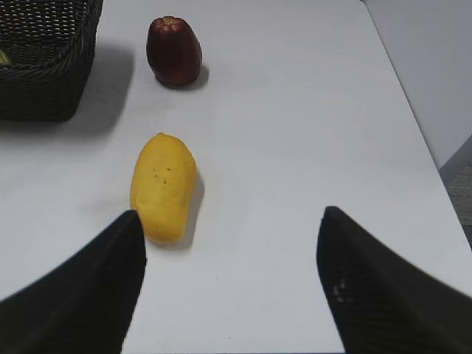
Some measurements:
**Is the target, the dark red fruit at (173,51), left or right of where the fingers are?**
left

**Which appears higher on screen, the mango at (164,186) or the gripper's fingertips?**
the mango at (164,186)

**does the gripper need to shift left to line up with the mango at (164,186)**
yes

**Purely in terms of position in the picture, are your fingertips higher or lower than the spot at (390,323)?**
higher

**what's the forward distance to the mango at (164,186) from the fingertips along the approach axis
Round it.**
~8 inches

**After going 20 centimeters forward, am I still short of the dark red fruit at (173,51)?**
yes

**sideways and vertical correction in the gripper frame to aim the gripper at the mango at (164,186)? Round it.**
2 inches left, then 4 inches down

